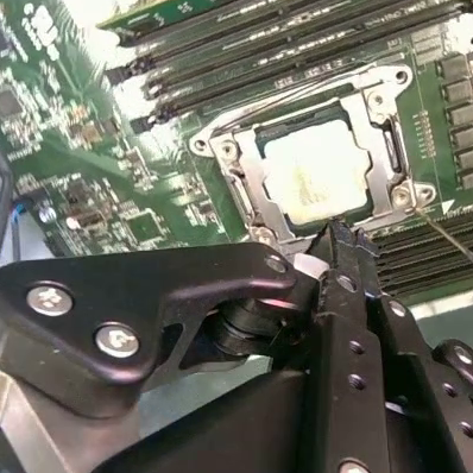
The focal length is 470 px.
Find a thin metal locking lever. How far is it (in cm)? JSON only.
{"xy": [460, 246], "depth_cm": 24.1}
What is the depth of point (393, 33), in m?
0.190
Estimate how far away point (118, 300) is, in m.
0.077
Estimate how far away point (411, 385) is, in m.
0.095
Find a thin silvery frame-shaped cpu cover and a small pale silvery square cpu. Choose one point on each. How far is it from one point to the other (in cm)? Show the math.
Thin silvery frame-shaped cpu cover: at (389, 143), depth ~ 20.9 cm
Small pale silvery square cpu: at (314, 172), depth ~ 21.5 cm
Gap in the image plane ~ 3.5 cm
Depth gap = 21.5 - 20.9 = 0.6 cm
Total distance = sqrt(gap in the image plane**2 + depth gap**2) = sqrt(3.5**2 + 0.6**2) = 3.6 cm
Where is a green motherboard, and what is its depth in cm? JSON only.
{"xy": [50, 172], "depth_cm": 22.3}
